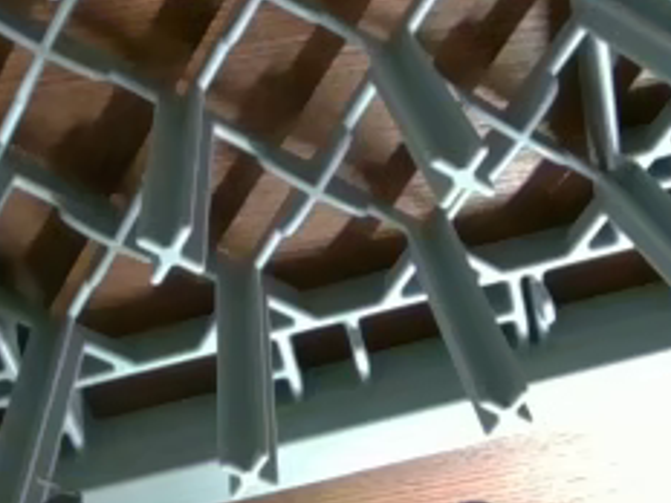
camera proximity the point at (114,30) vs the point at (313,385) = The point at (114,30).
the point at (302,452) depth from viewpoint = 26.9 cm.
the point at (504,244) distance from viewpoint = 27.5 cm.
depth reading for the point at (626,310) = 28.3 cm.
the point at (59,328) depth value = 25.0 cm.
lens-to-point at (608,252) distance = 26.6 cm.
